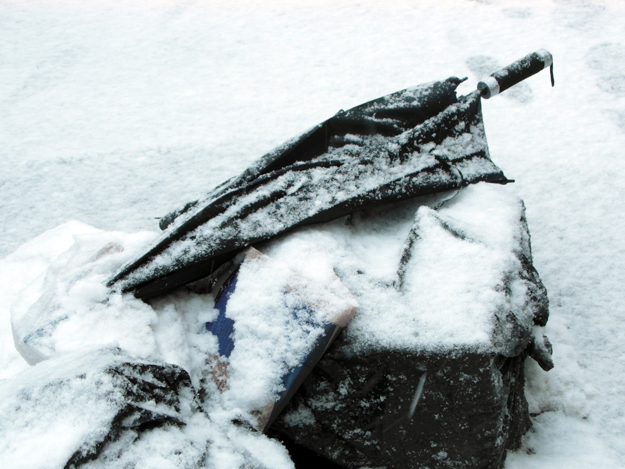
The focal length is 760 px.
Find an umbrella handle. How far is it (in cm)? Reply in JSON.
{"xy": [516, 73], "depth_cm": 104.3}
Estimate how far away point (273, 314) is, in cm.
81.4
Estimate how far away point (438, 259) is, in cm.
84.3
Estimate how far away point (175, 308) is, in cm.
87.8
